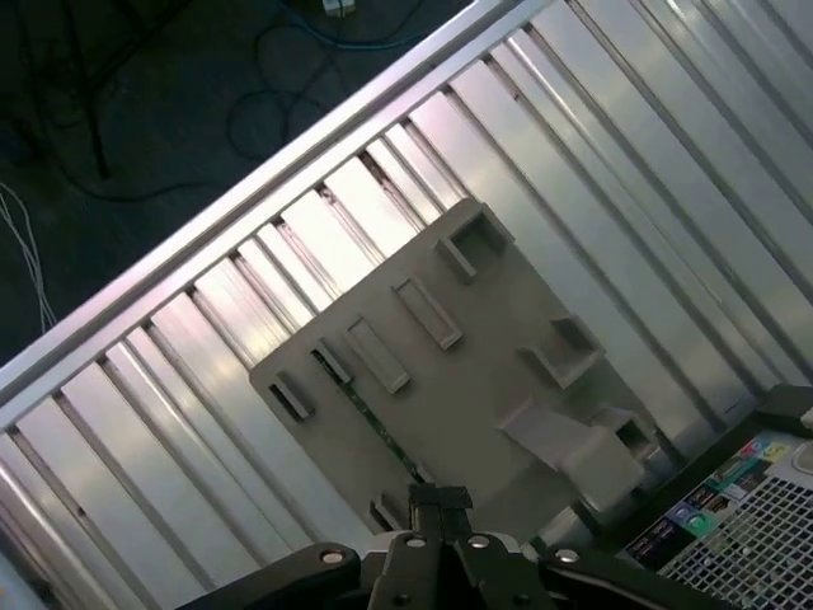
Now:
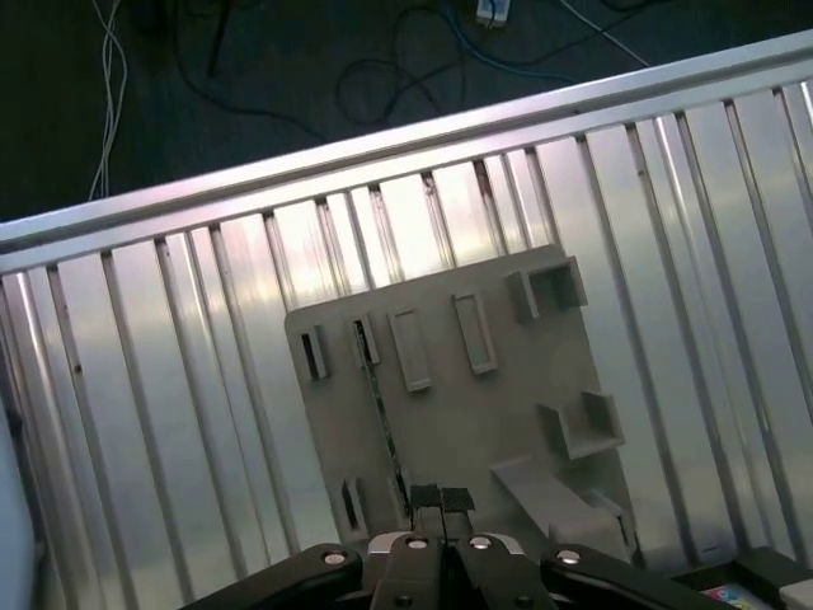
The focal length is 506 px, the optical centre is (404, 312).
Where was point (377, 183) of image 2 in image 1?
[279, 215]
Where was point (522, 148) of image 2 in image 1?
[397, 122]
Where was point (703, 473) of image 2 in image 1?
[694, 344]
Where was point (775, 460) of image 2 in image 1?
[753, 303]
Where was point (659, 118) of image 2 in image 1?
[511, 39]
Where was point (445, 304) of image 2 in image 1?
[388, 298]
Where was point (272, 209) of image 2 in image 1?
[193, 282]
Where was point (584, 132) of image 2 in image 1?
[448, 82]
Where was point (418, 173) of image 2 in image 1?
[312, 189]
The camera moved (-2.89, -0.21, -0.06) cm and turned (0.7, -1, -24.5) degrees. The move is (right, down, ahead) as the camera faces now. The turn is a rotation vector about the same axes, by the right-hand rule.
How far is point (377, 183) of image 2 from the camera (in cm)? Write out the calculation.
Same point in image 1: (279, 215)
Lens distortion: small
Corrected for the turn = (279, 215) rotated by (-0.7, 1, 24.5) degrees = (338, 181)
Disparity in x = 338 - 377 = -39 px
Pixels from centre = 338 - 404 = -66 px
Depth = (focal length * move right - pixels from centre * move ahead) / disparity = (506 * (-2.89) - (-66) * (-0.06)) / (-39) = (-1462.34 - 3.96) / (-39) = -1466.3 / (-39) = 37.6 cm
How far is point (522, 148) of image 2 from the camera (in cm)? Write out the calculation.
Same point in image 1: (397, 122)
Lens distortion: small
Corrected for the turn = (397, 122) rotated by (-0.7, 1, 24.5) degrees = (483, 145)
Disparity in x = 483 - 522 = -39 px
Pixels from centre = 483 - 404 = 79 px
Depth = (focal length * move right - pixels from centre * move ahead) / disparity = (506 * (-2.89) - 79 * (-0.06)) / (-39) = (-1462.34 - (-4.74)) / (-39) = -1457.6 / (-39) = 37.4 cm
